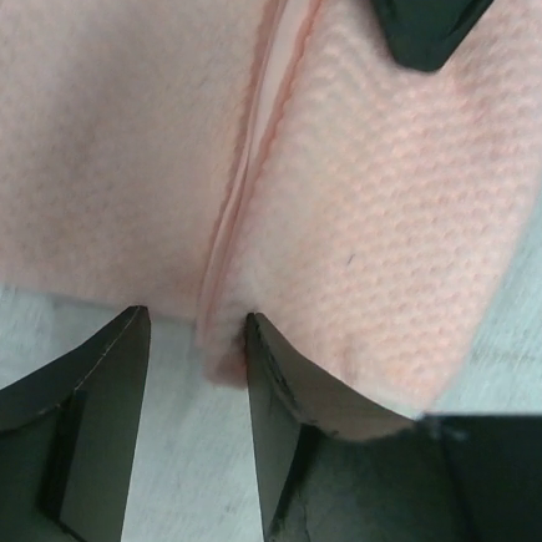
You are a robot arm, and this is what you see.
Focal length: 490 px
[request] Distance the end effector must still advance to draw even with the pink towel at pixel x=191, y=138 in mm? A rough figure will do.
[reply] 36 mm
